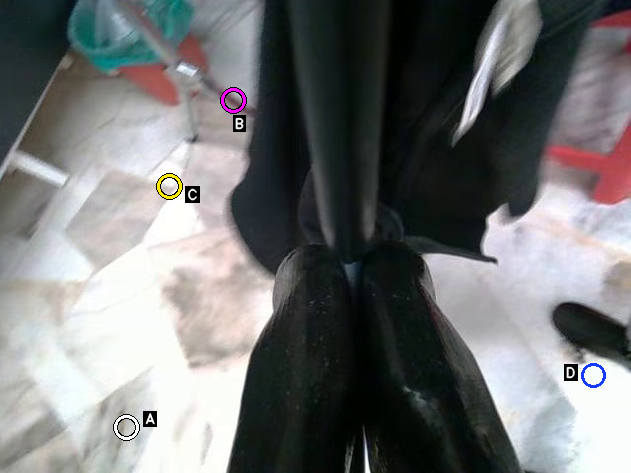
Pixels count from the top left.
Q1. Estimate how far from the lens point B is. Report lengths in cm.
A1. Approximately 75.8 centimeters.

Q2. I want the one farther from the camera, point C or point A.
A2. Point C.

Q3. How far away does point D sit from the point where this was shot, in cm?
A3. Approximately 64.5 centimeters.

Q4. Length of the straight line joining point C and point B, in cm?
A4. Approximately 33.5 centimeters.

